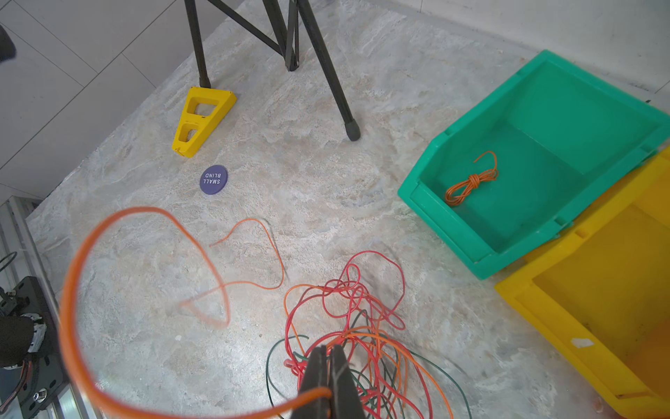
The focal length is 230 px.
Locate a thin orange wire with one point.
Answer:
(72, 276)

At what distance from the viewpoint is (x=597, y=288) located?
0.759 ft

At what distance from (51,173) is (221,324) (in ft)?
1.825

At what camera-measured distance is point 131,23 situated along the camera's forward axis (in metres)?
0.479

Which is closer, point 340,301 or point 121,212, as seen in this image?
point 340,301

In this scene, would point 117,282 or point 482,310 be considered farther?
point 117,282

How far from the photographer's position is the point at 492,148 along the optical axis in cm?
29.4

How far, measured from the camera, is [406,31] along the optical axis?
0.391 metres

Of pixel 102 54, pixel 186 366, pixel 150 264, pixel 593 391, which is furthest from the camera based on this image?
pixel 102 54

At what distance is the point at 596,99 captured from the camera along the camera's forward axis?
8.49 inches

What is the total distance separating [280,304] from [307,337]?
5.1 cm

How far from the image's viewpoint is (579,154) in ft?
0.831

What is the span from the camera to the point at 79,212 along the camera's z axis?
0.437 m

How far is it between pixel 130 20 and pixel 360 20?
0.463 metres

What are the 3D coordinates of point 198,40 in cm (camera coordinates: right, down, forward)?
(-19.7, -26.5, 36.7)

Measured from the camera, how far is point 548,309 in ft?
0.660

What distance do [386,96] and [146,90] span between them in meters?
0.563

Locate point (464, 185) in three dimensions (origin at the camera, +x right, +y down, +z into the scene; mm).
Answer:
(172, -41, 288)
